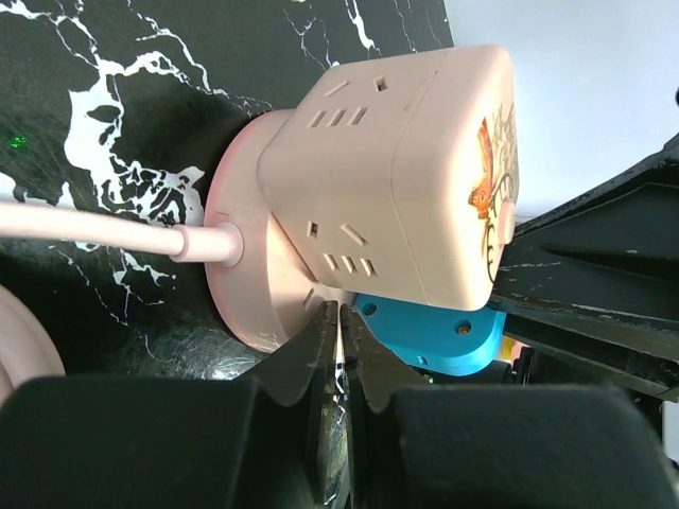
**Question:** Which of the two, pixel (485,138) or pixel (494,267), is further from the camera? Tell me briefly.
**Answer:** Farther: pixel (494,267)

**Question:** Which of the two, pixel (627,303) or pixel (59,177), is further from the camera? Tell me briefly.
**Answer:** Farther: pixel (627,303)

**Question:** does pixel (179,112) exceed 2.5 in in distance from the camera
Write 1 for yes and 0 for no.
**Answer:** 1

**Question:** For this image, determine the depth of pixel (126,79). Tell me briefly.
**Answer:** Looks like 4.4 in.

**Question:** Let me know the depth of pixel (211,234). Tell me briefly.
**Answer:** 4.4 in, roughly.

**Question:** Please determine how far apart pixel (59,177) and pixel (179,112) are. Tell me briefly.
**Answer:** I'd say 1.6 in.

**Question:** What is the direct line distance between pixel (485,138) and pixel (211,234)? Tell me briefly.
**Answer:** It comes to 2.9 in.

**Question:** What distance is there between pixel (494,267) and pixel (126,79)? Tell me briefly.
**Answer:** Somewhere around 4.5 in.

